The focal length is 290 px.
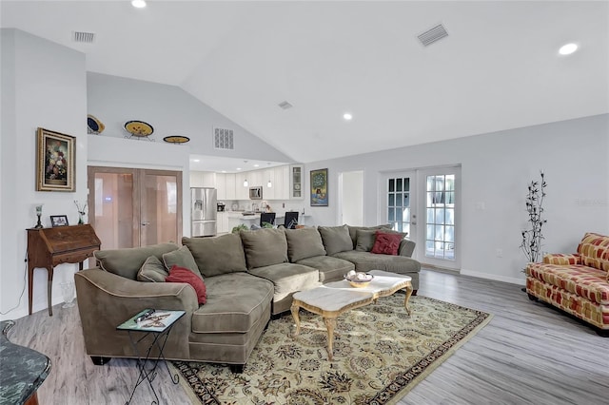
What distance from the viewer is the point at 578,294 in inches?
117

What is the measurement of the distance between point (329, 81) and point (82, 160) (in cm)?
376

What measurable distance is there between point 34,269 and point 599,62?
6.78 m

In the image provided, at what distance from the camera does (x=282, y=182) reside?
836cm

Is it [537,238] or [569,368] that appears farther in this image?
[537,238]

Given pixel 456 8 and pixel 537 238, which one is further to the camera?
pixel 537 238

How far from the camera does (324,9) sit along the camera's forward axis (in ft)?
11.4

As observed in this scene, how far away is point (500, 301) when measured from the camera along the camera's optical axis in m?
3.68

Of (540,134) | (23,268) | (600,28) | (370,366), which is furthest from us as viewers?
(540,134)

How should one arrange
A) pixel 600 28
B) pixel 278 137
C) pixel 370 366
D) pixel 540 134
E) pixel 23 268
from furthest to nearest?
pixel 278 137
pixel 540 134
pixel 23 268
pixel 600 28
pixel 370 366

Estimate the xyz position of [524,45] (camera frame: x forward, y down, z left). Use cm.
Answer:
(312, -168, -236)

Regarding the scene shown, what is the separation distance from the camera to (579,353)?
2.48m

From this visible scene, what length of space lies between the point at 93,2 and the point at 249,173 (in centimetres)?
633

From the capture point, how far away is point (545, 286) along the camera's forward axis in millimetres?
3432

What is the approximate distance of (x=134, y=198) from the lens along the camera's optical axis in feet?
17.4

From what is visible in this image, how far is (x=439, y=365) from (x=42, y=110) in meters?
5.01

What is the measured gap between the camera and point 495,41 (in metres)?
3.17

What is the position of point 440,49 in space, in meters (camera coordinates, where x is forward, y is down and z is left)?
(3.47, -1.82, -1.61)

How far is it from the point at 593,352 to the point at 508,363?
0.85 meters

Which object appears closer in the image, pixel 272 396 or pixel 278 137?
pixel 272 396

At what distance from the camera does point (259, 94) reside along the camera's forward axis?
554cm

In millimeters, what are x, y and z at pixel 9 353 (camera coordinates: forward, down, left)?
(928, 480, 937)

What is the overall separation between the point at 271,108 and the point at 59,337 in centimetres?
475
